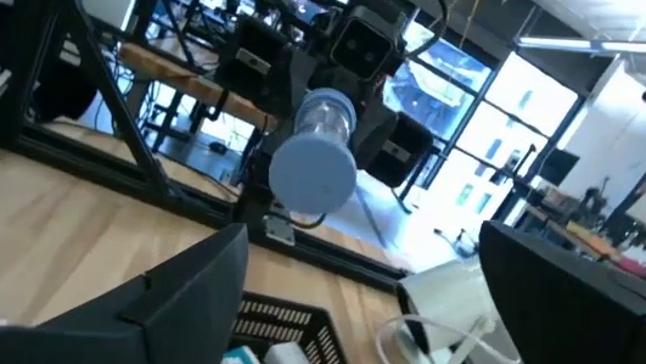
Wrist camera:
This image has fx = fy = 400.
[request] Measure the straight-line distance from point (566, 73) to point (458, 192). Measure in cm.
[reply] About 191.7 cm
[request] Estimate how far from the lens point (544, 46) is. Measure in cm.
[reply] About 419.2 cm
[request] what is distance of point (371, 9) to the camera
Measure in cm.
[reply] About 35.8 cm
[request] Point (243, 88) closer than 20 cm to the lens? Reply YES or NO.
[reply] NO
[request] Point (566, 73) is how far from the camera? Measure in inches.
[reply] About 181.4 in
